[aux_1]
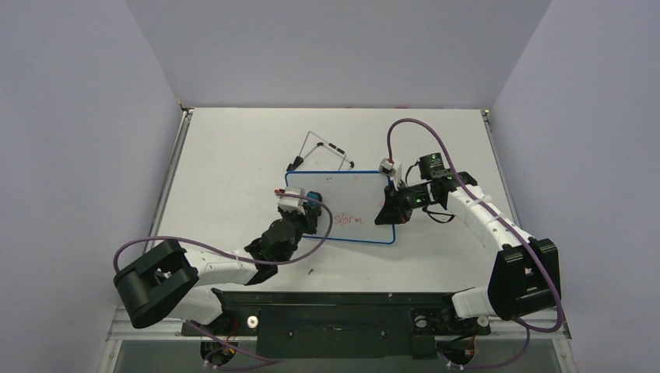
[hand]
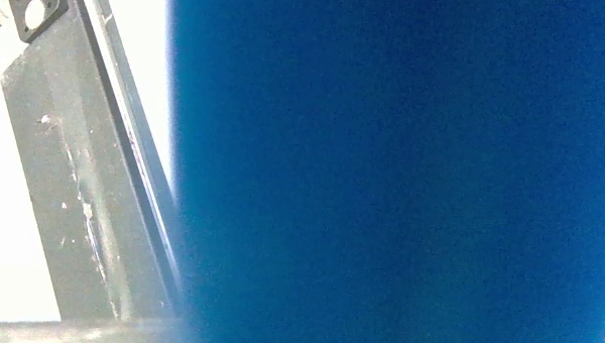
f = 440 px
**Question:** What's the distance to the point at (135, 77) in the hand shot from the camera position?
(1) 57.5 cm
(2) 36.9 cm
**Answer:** (2)

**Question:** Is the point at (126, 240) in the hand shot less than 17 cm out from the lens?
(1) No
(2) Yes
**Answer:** (1)

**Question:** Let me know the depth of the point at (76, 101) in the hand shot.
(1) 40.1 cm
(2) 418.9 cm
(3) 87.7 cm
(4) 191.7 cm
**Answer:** (1)

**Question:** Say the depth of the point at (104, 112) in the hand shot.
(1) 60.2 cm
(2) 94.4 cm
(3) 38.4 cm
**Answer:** (3)

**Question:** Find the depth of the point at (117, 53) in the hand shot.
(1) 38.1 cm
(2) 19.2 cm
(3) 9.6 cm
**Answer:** (1)

